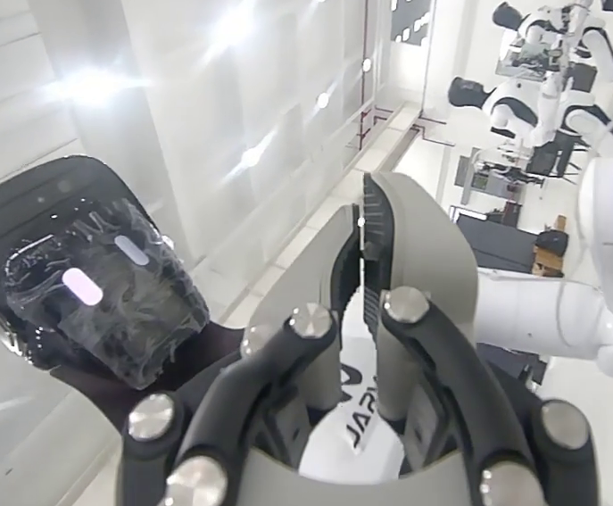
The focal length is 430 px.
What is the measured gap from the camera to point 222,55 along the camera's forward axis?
4.500 meters

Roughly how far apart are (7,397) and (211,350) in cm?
395.6

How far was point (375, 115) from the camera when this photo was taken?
7.247 m

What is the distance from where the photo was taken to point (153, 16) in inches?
148.68

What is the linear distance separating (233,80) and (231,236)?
190.1 cm

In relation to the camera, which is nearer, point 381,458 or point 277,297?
point 277,297

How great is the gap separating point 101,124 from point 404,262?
13.889ft

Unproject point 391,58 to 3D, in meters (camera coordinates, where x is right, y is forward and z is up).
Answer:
(1.563, 6.910, 3.299)

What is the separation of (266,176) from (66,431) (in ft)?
11.372

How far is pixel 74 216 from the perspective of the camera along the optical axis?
409mm

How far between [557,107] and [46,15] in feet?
12.210

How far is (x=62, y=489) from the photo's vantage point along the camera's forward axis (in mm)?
4185

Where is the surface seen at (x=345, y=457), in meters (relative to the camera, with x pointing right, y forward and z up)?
(0.031, 0.298, -0.138)

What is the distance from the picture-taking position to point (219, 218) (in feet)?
17.446

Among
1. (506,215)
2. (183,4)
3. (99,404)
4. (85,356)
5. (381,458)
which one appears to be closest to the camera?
(381,458)

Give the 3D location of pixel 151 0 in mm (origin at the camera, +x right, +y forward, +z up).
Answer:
(-1366, 3712, 2246)

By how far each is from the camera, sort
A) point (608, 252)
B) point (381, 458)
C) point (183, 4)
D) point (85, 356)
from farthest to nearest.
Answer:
1. point (183, 4)
2. point (85, 356)
3. point (381, 458)
4. point (608, 252)

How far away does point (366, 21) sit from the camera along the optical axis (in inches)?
239.52

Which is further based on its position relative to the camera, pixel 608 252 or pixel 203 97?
pixel 203 97

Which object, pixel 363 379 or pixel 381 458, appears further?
pixel 363 379

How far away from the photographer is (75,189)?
416 mm

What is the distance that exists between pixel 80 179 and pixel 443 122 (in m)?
7.213

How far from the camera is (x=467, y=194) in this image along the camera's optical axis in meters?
6.274
